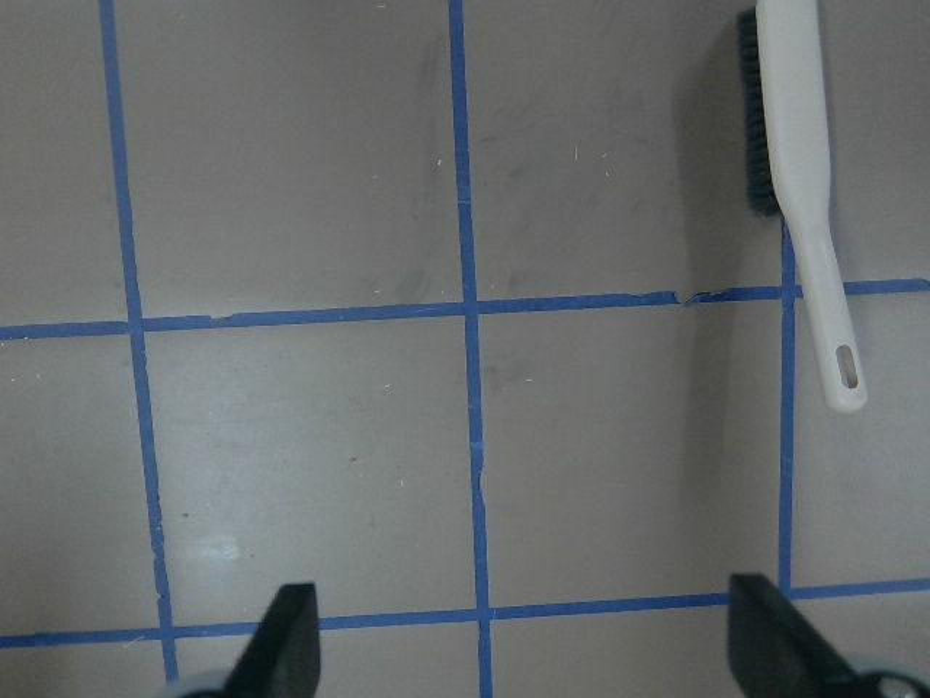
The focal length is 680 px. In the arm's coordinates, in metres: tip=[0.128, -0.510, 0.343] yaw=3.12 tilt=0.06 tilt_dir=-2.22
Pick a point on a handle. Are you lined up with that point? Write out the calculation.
Handle: pixel (824, 298)
Spot straight below the gripper: (471, 404)
Error right in the picture ≈ 0.226 m
Error up in the picture ≈ 0.072 m
Picture right, in the arm's axes = (cos(yaw), sin(yaw)) = (cos(3.12), sin(3.12)) = (-1.000, 0.022)
Picture up, in the arm's axes = (-sin(yaw), cos(yaw)) = (-0.022, -1.000)
Move = error right × picture right + error up × picture up = 0.226 × (-1.000, 0.022) + 0.072 × (-0.022, -1.000) = (-0.228, -0.067) m
New position = tip + move = (0.128, -0.510) + (-0.228, -0.067) = (-0.100, -0.577) m
Distance to move = √((-0.228)² + (-0.067)²) = 0.238 m
Lined up (within 0.02 m)? 0.238 ≥ 0.02, so no
